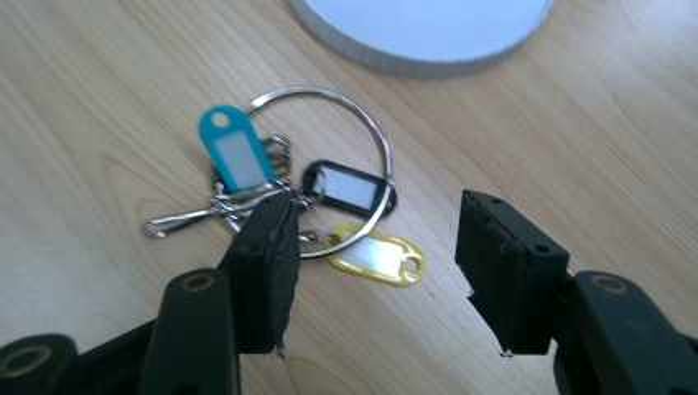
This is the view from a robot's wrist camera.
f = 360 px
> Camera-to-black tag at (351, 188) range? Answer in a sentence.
The photo places the black tag at (351, 188) at a depth of 17.5 cm.
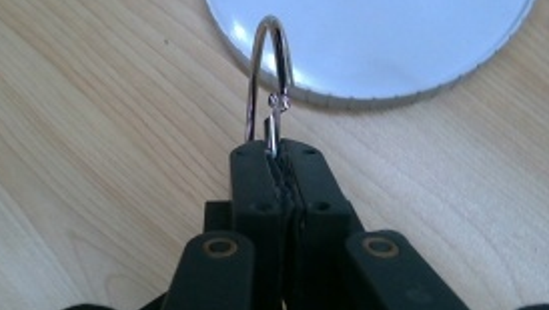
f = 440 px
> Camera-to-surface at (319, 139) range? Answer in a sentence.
The photo places the surface at (319, 139) at a depth of 21.8 cm.
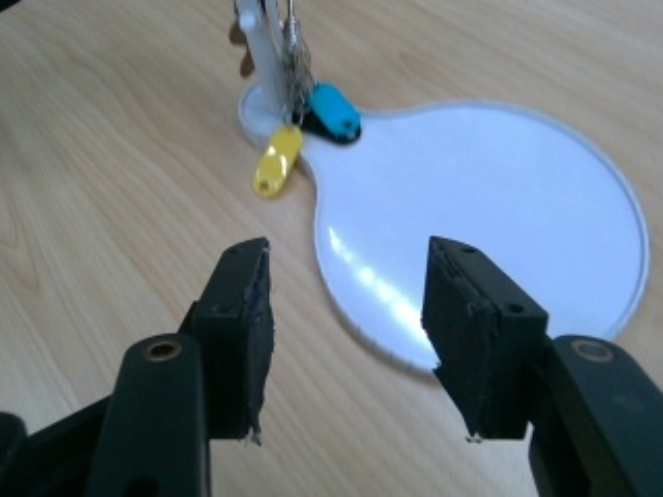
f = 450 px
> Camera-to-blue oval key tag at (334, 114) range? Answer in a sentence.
The photo places the blue oval key tag at (334, 114) at a depth of 27.8 cm.
